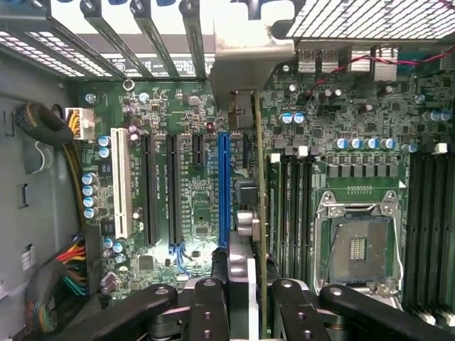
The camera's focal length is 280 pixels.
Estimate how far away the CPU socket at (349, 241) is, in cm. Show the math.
Actual size ≈ 7.5 cm
Opposite edges: (313, 241), (397, 241)
Apparent size = 397 − 313 = 84 px
Distance from the camera = focal length × actual size / apparent size = 280 × 7.5 / 84 = 25.0 cm
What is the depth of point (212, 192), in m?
0.232
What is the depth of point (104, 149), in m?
0.217
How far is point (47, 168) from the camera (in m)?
0.191
